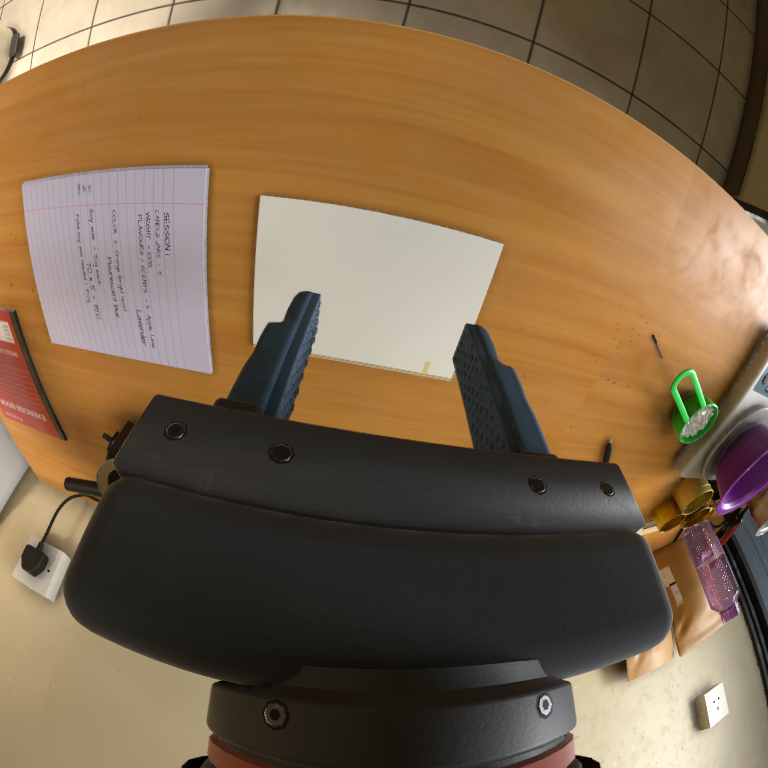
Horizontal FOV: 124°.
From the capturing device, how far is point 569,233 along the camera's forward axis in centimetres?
20.5

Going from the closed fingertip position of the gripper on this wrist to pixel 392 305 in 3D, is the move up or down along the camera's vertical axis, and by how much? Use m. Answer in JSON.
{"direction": "up", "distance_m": 0.030}

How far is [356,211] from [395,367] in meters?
0.121

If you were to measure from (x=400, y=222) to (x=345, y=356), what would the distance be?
108 mm

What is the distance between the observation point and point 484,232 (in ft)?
0.686

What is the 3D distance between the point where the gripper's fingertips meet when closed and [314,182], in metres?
0.117

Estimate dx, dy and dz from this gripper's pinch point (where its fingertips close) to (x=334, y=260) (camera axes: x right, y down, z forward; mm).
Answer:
(-35, -56, 70)

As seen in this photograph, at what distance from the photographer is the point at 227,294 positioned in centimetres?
23.7

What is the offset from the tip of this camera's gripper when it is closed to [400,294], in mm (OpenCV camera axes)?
(8, -36, 85)

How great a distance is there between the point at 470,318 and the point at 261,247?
6.03 inches

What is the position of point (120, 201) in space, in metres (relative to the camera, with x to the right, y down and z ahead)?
(-0.190, -0.132, 0.181)

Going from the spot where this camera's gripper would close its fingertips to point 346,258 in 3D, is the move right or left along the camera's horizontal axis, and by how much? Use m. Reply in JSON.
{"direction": "left", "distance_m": 0.027}

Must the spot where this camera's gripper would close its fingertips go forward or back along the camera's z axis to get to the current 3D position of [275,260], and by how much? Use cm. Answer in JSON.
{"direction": "forward", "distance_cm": 6.9}

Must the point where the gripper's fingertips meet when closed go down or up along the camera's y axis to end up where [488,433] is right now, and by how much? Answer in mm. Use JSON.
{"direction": "down", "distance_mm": 40}

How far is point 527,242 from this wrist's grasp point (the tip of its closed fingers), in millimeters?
132

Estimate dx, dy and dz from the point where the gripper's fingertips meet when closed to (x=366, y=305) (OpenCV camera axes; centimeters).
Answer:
(-1.5, -3.0, 9.0)

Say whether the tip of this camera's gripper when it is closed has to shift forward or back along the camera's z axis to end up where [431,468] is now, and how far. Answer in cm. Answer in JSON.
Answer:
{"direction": "back", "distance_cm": 8.7}

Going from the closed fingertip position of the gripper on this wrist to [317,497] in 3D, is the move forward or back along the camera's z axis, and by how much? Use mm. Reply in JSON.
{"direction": "back", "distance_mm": 96}

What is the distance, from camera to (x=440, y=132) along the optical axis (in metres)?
0.171

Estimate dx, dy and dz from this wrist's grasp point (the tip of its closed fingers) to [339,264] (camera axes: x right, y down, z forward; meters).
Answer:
(-0.032, -0.054, 0.071)
